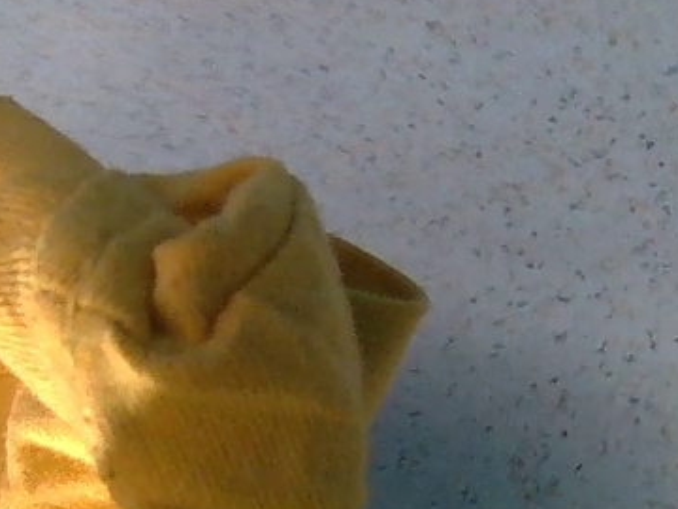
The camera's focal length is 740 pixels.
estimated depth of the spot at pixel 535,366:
23 cm
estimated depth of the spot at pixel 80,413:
7 cm
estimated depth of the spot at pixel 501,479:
23 cm
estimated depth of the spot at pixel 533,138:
25 cm
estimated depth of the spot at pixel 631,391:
22 cm
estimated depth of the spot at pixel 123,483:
6 cm
